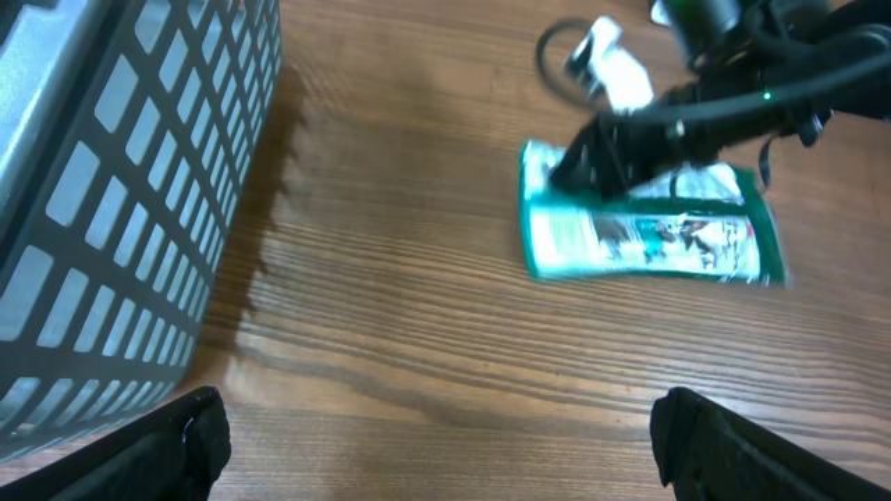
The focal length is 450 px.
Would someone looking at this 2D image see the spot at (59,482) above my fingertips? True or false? False
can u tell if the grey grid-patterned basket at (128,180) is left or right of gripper Left
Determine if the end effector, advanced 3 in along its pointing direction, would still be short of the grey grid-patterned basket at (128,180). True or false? True
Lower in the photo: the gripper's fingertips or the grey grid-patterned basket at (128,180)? The gripper's fingertips
